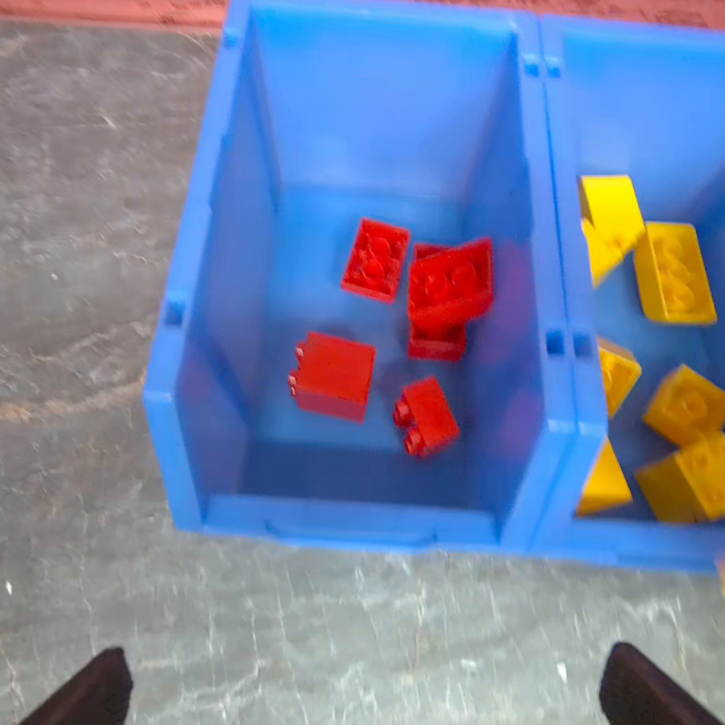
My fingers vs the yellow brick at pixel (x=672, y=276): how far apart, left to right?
19.4 cm right
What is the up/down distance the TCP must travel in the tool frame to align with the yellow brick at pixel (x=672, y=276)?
1.8 cm up
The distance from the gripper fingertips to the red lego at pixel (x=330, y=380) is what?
17.2 cm
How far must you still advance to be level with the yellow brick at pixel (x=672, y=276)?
23.4 cm
